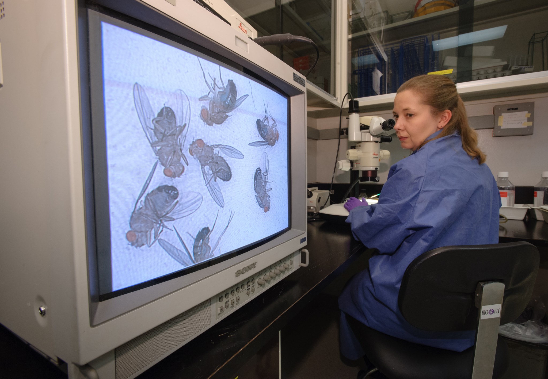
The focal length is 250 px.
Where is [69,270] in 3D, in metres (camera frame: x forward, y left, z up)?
(0.28, 0.22, -0.09)

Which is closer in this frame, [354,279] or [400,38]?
[354,279]

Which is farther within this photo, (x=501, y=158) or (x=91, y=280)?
(x=501, y=158)

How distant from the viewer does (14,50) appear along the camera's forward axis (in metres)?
0.33

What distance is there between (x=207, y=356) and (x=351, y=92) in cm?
180

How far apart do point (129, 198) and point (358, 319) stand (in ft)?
3.14

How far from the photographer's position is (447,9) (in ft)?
5.44

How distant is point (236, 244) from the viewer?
20.7 inches

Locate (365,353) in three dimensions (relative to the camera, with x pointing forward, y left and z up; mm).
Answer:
(990, -355, -638)

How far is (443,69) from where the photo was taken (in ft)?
5.44

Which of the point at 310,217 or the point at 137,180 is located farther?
the point at 310,217

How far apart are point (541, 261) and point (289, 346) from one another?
1.63 metres

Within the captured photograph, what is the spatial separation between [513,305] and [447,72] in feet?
4.63

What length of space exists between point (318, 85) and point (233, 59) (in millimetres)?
1068

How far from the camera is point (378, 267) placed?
0.93 metres

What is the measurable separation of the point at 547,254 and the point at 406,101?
1416mm

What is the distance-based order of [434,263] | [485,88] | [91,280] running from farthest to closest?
1. [485,88]
2. [434,263]
3. [91,280]

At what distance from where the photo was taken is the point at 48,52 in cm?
28

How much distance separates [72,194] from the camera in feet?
0.89

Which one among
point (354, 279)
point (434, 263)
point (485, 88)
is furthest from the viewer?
point (485, 88)

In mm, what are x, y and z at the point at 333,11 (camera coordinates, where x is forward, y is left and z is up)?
(1697, -393, 1188)

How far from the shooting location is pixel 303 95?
723mm

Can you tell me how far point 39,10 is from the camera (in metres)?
0.28
